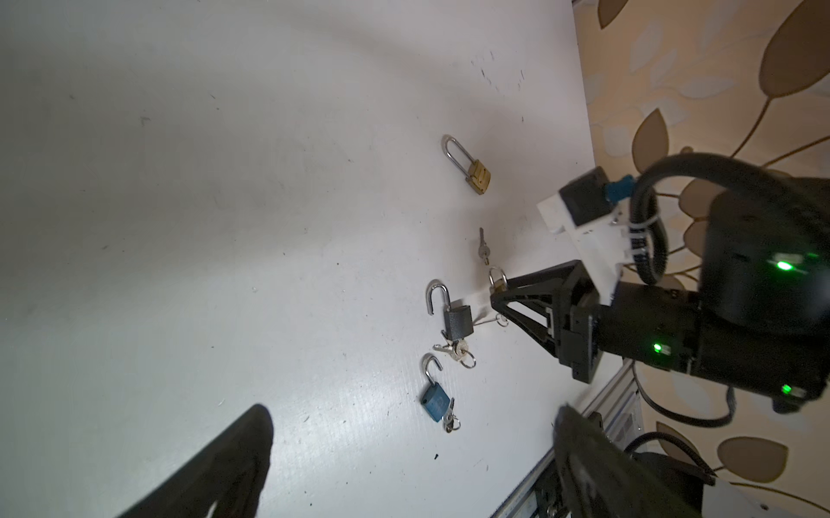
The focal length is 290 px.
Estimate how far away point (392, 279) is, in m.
0.267
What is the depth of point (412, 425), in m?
0.268
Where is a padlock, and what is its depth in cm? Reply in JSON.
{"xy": [456, 315], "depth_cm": 30.0}
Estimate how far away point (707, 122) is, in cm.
49.4
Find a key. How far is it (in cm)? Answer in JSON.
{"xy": [482, 247], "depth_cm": 34.6}
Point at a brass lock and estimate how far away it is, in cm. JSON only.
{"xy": [477, 175], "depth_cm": 33.5}
